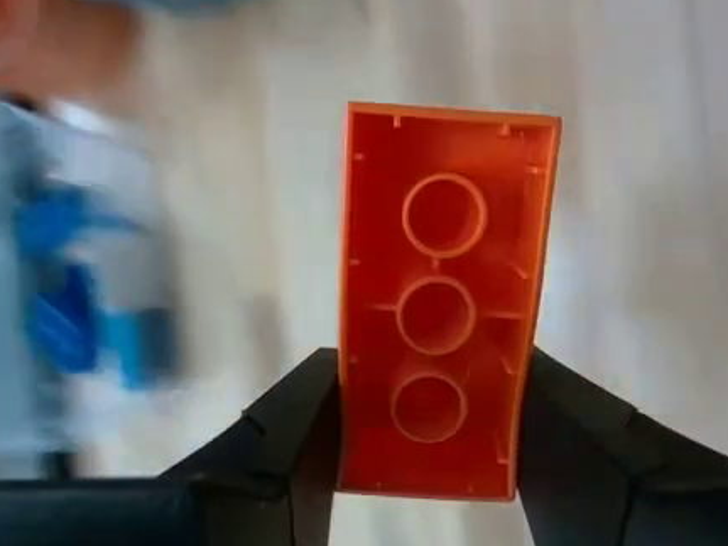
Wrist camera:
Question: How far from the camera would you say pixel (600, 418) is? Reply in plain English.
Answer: Seen from the camera, pixel (600, 418) lies at a depth of 7.2 cm.

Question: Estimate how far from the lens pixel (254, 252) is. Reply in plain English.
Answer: The estimated depth of pixel (254, 252) from the camera is 32.9 cm.

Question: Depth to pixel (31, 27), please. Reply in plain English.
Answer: Pixel (31, 27) is at a depth of 32.3 cm.

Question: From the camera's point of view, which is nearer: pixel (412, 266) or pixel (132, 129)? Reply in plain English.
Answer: Of pixel (132, 129) and pixel (412, 266), the one nearer the lens is pixel (412, 266).

